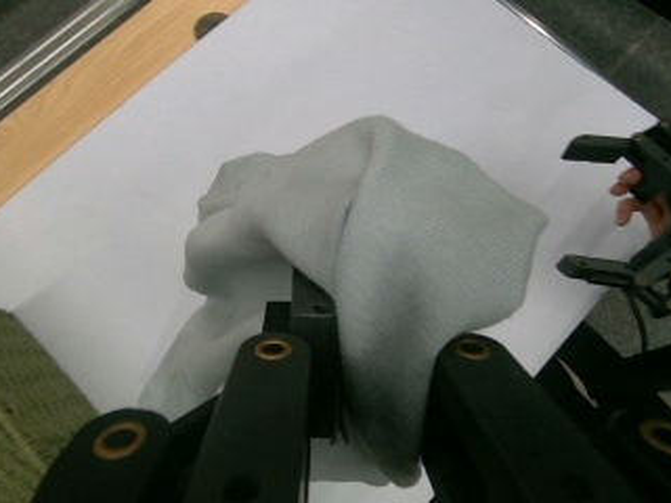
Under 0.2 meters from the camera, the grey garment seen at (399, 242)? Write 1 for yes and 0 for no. 1
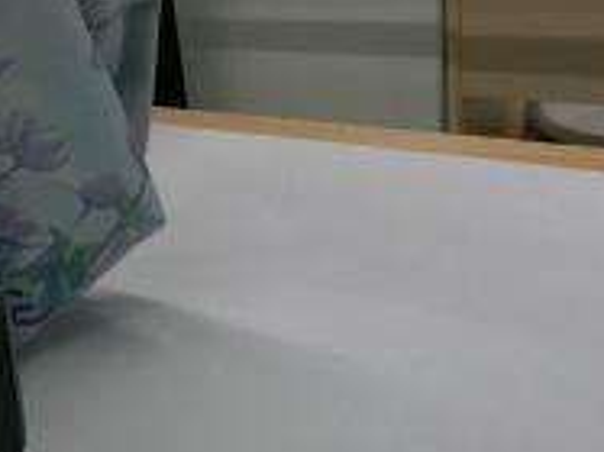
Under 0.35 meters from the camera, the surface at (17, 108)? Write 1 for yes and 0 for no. 1
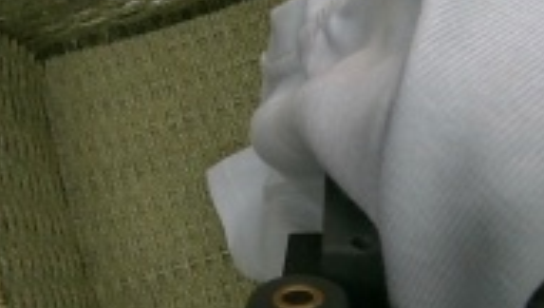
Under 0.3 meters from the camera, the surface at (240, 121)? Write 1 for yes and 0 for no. 0
